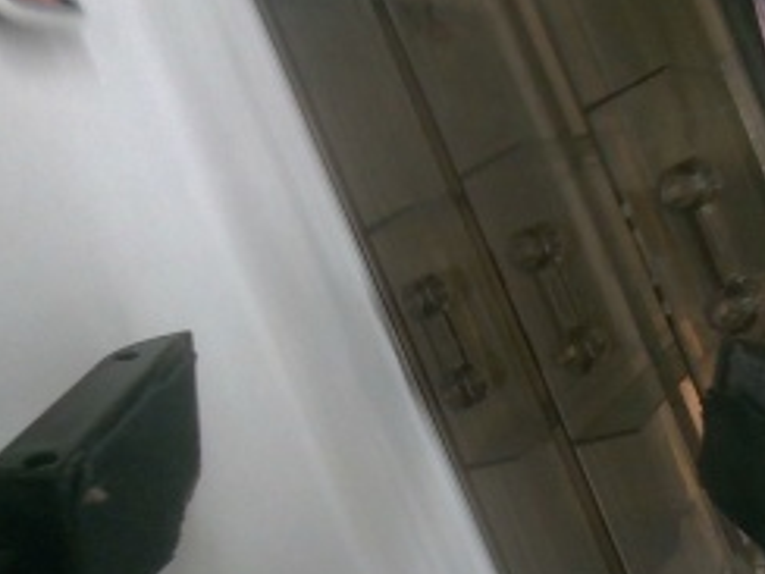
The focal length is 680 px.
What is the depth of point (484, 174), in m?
0.164
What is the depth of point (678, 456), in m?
0.154
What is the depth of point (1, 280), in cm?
12.2
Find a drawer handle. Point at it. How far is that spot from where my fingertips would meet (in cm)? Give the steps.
Where the fingertips would meet: pixel (435, 378), depth ≈ 11.2 cm
Drawer handle: pixel (537, 243), depth ≈ 15.5 cm
Ahead = object depth - fingertip depth = 15.5 - 11.2 = 4.3 cm
Right of the fingertips ≈ 2.7 cm
Down from the fingertips ≈ -2.8 cm
Distance = √(ahead² + right² + down²) = √(4.3² + 2.7² + (-2.8)²) = 5.8 cm
